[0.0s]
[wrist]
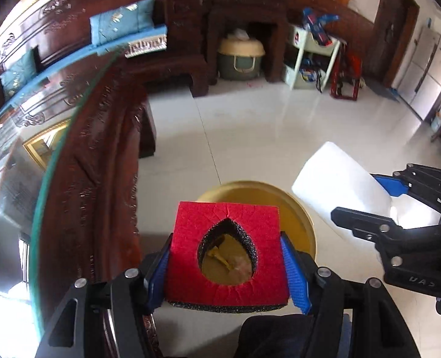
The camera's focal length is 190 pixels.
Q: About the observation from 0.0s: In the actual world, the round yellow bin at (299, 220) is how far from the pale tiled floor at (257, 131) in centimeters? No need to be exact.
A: 63 cm
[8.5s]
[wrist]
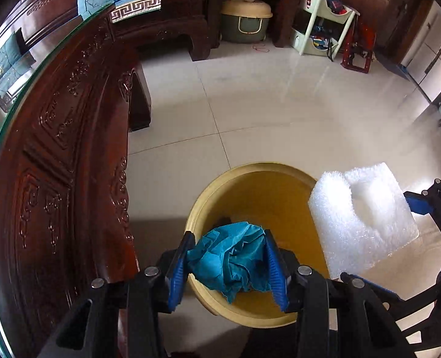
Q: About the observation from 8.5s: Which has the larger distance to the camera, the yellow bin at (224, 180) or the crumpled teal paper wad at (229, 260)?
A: the yellow bin
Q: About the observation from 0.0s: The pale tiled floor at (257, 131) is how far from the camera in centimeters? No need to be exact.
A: 92 cm
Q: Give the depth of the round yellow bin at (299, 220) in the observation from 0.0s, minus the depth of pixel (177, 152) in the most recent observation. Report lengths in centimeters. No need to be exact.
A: -26 cm
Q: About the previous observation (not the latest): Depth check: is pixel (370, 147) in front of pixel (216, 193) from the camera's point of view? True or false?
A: false
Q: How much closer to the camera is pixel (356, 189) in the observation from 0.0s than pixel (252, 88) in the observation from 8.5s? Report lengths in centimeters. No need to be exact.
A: 68 cm
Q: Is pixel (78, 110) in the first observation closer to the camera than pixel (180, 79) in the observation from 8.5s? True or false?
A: true
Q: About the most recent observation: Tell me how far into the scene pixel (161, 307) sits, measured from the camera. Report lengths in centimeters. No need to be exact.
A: 6 cm
